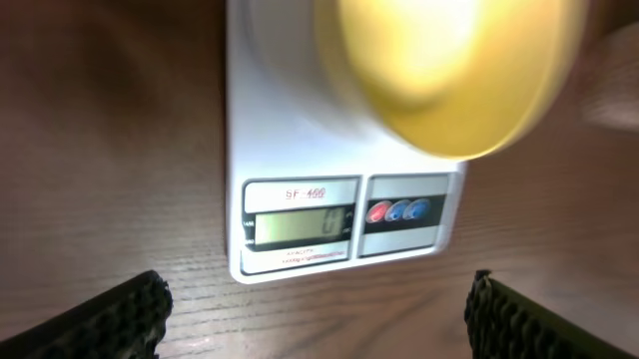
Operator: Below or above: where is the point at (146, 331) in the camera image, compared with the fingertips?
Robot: below
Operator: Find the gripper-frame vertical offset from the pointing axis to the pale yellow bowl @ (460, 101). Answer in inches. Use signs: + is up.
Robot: 1.4
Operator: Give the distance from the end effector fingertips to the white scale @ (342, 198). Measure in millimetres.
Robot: 95
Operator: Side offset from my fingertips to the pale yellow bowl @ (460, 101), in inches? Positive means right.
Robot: 2.9
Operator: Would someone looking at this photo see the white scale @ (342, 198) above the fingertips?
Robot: yes
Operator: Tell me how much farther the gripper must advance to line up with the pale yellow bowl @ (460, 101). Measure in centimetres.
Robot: 10.1
